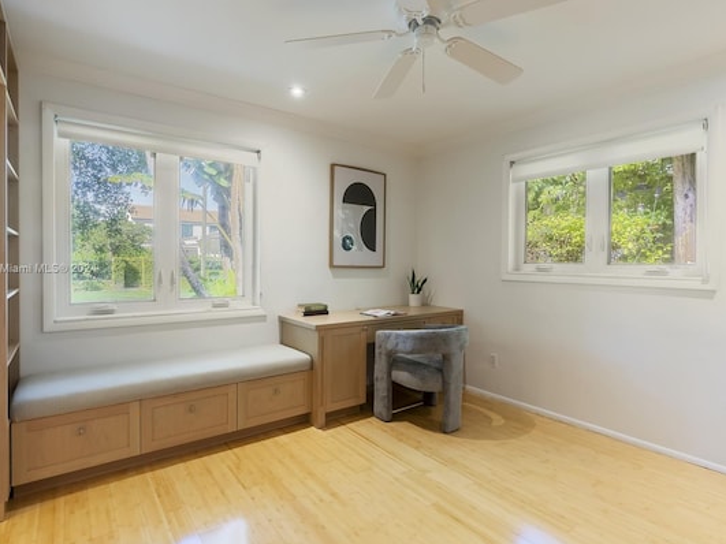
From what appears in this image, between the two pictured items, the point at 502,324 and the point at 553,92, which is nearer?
the point at 553,92

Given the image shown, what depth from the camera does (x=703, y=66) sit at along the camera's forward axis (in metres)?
2.42

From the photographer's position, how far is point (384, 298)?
414 cm

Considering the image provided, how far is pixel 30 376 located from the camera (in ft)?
7.78

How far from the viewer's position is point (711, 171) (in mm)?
2427

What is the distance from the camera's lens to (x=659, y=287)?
8.65 ft

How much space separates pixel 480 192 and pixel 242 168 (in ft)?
6.77

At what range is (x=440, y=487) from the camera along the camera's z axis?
7.30 feet

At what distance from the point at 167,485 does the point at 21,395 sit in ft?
2.84

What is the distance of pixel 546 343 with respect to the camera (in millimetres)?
3249

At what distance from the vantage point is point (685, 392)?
2.55 m

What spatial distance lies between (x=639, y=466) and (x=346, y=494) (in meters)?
1.76

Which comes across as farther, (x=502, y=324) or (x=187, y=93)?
(x=502, y=324)

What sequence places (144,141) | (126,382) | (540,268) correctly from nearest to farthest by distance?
(126,382) → (144,141) → (540,268)

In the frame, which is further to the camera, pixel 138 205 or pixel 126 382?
pixel 138 205

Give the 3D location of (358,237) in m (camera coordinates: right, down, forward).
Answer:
(-0.04, -0.33, 3.92)

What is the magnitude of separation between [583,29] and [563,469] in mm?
2408

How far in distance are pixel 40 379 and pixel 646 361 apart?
3.69 metres

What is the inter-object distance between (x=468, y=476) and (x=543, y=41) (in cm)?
242

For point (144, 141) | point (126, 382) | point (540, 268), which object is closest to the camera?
point (126, 382)

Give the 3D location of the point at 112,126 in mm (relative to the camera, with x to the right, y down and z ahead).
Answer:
(-1631, -951, 2665)

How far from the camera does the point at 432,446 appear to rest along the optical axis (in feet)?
8.92

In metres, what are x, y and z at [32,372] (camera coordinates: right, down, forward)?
(-1.96, 0.59, 2.43)
